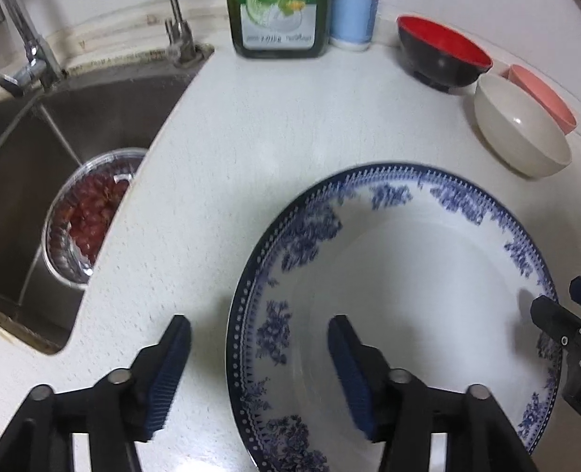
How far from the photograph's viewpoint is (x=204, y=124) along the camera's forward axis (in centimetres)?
21.4

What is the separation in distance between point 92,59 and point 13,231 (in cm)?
30.5

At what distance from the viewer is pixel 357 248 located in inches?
5.93

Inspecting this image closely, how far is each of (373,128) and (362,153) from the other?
36 mm

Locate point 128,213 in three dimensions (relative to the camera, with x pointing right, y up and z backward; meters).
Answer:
(-0.108, 0.016, -0.172)

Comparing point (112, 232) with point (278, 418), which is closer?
point (278, 418)

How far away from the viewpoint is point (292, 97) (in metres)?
0.23

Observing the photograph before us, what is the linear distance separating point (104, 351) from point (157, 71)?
325 mm

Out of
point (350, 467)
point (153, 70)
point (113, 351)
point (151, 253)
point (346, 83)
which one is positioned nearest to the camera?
point (350, 467)

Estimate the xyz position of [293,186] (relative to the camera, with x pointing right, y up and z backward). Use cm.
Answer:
(0.2, 3.2, -18.6)

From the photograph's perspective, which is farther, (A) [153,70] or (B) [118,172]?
(B) [118,172]

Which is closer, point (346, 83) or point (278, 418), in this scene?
point (278, 418)

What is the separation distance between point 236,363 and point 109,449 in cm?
7.0

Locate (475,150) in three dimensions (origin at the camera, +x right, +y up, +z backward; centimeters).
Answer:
(17.3, 7.9, -22.0)

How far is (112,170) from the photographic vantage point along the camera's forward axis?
0.37 meters

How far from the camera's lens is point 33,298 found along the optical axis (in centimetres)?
31.1

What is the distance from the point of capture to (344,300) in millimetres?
142

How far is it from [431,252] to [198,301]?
0.14m

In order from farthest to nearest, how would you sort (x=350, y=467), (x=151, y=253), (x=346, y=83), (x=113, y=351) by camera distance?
(x=346, y=83), (x=151, y=253), (x=113, y=351), (x=350, y=467)

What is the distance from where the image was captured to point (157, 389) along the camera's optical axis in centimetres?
6.9

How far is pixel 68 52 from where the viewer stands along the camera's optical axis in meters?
0.32

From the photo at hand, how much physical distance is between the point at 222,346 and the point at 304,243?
0.217 ft

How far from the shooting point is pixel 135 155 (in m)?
0.38
